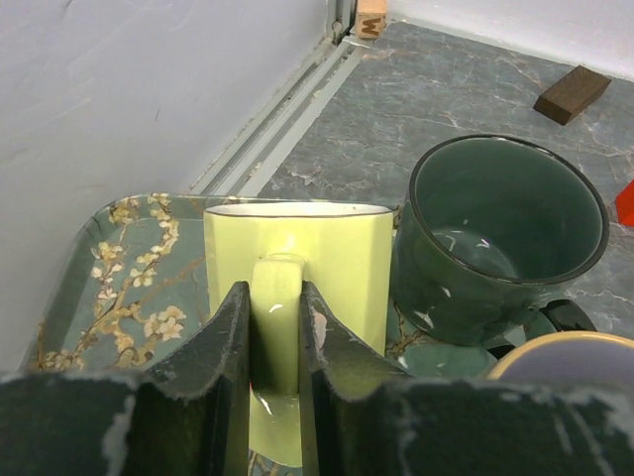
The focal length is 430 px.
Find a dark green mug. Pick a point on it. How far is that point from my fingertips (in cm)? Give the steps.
Where the fingertips would meet: at (276, 293), depth ≈ 14.9 cm
Dark green mug: at (501, 237), depth ≈ 26.7 cm
Ahead = object depth - fingertip depth = 26.7 - 14.9 = 11.8 cm
Right of the fingertips ≈ 14.0 cm
Down from the fingertips ≈ -2.0 cm
Distance = √(ahead² + right² + down²) = √(11.8² + 14.0² + (-2.0)²) = 18.4 cm
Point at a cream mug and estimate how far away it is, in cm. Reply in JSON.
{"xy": [282, 243], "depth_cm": 15.1}
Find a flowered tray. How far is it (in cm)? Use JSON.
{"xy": [128, 306], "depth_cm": 28.0}
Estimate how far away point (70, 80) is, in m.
0.246
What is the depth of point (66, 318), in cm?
27.6
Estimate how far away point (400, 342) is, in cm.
25.5
